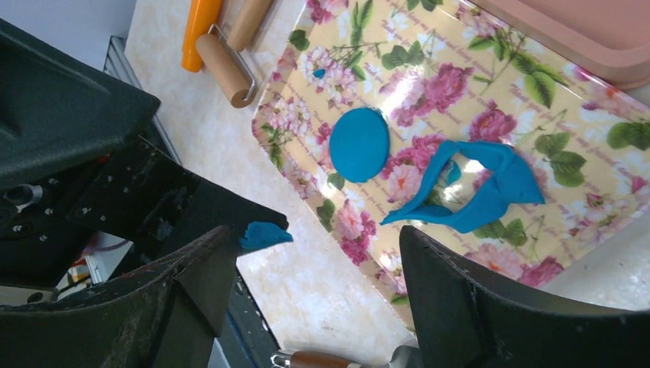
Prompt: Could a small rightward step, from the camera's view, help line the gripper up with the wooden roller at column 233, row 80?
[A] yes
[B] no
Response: B

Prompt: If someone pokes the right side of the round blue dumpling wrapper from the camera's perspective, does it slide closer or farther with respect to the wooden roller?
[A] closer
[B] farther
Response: A

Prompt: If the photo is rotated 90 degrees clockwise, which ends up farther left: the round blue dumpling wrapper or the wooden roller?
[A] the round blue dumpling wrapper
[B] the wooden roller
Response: A

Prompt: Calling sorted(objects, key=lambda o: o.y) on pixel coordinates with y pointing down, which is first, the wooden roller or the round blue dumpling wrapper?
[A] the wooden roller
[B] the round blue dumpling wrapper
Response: A

